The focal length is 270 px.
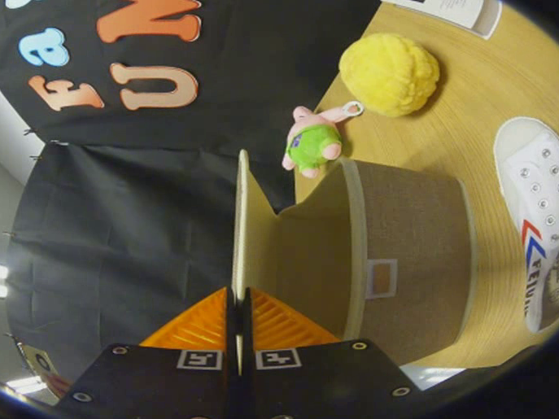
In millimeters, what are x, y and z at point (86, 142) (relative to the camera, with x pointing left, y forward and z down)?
(897, 977, -359)

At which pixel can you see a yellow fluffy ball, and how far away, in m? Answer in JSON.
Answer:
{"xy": [390, 73], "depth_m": 0.260}

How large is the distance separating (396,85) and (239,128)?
2.605 ft

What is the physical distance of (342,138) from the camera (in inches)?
22.59

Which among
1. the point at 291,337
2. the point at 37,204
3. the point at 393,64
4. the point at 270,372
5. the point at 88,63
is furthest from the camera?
the point at 37,204

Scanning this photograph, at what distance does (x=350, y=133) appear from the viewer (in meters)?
0.536

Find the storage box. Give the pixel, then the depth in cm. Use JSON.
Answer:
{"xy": [409, 253], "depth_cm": 17.5}

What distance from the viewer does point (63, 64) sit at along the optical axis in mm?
531

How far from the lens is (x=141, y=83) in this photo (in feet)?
2.303

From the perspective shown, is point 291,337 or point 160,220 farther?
point 160,220

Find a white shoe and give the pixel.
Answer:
(548, 211)

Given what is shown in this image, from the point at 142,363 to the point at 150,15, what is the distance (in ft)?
2.704

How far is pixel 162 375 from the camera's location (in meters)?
0.058

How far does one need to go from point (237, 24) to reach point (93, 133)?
2.734ft

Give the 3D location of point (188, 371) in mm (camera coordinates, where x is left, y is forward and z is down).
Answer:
(25, 62, 56)

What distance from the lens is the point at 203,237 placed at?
1.034 metres

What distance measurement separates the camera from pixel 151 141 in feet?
3.359

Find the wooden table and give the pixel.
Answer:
[474, 106]

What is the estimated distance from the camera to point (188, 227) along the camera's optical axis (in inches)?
40.45

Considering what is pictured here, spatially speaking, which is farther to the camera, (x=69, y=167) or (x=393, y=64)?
(x=69, y=167)

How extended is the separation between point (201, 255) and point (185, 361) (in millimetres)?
987
